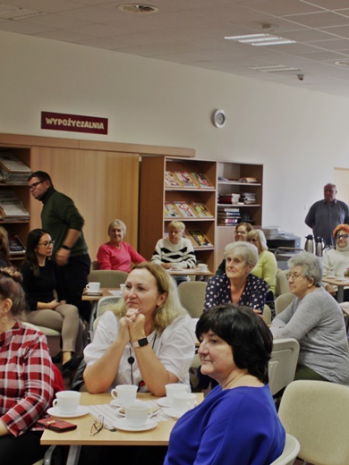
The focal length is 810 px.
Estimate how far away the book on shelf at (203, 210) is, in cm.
1101.6
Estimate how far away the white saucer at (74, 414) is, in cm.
322.9
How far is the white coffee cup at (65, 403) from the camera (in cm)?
323.2
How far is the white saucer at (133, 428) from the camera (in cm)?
305.1
